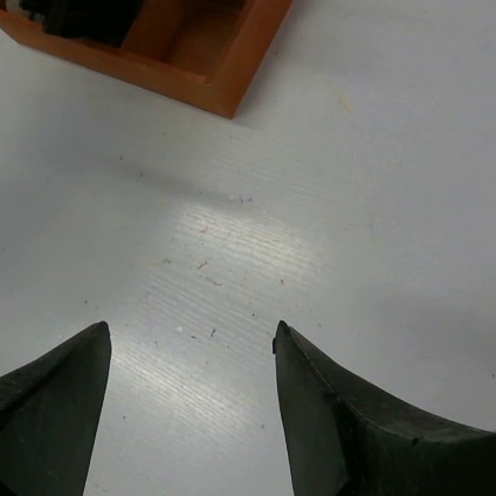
The orange wooden divider tray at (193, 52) sits 12.3 inches from the gripper's fingertips.
